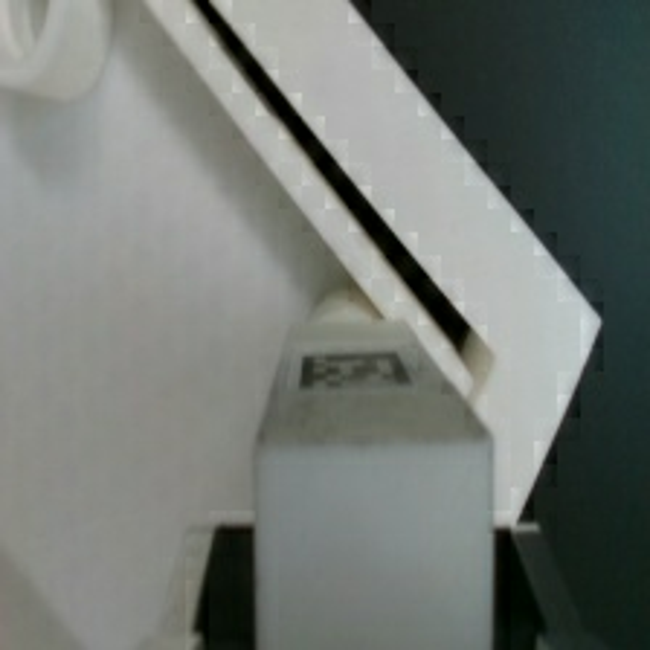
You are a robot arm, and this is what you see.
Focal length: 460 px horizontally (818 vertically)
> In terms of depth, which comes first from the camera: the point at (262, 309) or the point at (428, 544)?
The point at (428, 544) is closer to the camera.
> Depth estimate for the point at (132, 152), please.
14.9 centimeters or so.
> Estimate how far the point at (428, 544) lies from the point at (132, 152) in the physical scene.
Best guess: 12.7 centimeters.
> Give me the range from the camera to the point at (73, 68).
13.5 centimeters, roughly.
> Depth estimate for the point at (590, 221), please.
Somewhere near 14.2 centimeters.
